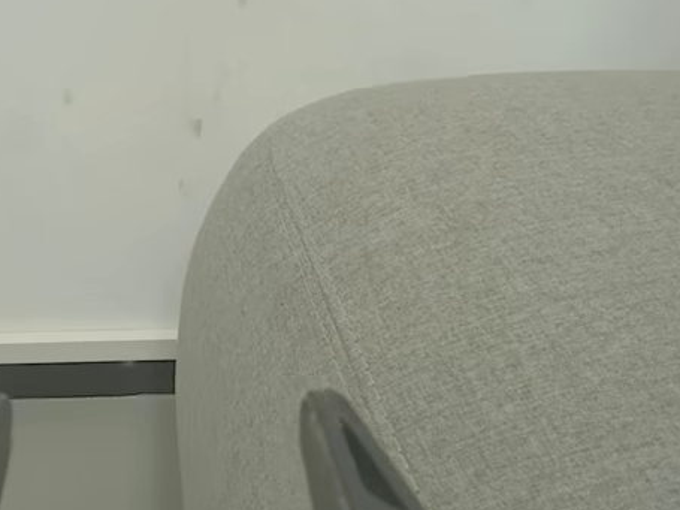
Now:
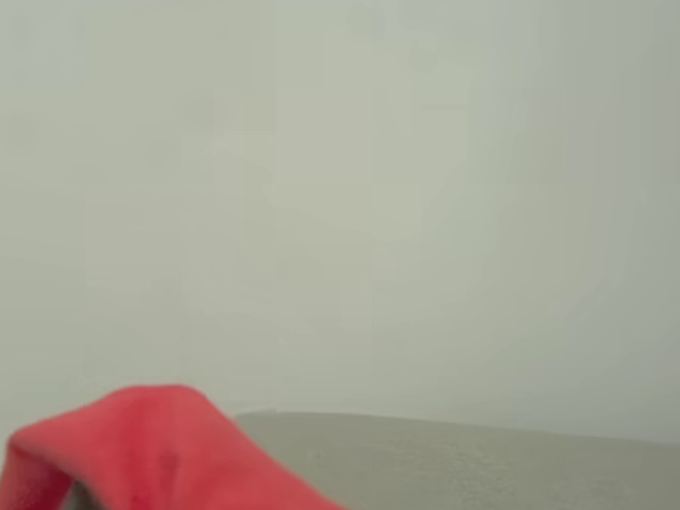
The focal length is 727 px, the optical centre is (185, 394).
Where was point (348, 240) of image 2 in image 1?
out of view
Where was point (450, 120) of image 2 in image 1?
out of view
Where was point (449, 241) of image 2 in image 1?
out of view
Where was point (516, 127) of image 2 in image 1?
out of view
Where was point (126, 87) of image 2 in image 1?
out of view
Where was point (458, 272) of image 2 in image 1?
out of view
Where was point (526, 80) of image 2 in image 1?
out of view
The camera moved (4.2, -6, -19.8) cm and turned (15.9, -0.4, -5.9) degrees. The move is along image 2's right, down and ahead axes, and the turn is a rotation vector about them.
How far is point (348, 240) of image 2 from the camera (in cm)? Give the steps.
Match in image 1: out of view, so can't triangulate
Estimated depth ≈ 66.5 cm
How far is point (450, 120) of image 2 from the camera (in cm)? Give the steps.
Match in image 1: out of view, so can't triangulate
Estimated depth ≈ 62.0 cm
